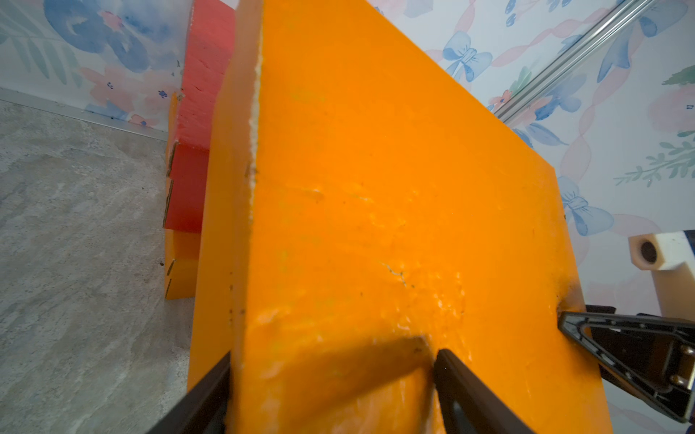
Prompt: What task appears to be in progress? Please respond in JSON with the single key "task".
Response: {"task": "handling an orange box with a gripper"}

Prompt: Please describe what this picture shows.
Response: A large, glossy orange box is seen up close between dark gripper parts, with red and orange boxes behind it, a grey surface to the left and floral-patterned panels in the background.

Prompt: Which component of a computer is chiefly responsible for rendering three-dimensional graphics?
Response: The graphics processing unit (GPU).

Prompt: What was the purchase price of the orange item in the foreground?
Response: The price cannot be determined from the photo.

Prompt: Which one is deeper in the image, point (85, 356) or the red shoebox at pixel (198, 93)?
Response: Point (85, 356).

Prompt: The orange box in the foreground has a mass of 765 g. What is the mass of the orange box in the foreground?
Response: Its mass is 765 g.

